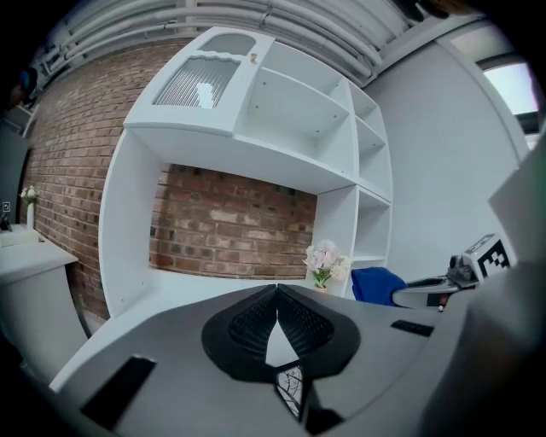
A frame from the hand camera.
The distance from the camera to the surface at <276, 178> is 48.0 centimetres.
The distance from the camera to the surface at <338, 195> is 47.0 centimetres.
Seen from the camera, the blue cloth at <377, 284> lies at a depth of 16.6 centimetres.
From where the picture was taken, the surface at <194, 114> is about 20.9 centimetres away.
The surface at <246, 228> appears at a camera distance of 57.2 centimetres.
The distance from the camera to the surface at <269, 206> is 60.8 centimetres.
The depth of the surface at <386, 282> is 16.1 centimetres.
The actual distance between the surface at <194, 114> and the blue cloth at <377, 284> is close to 48.7 centimetres.
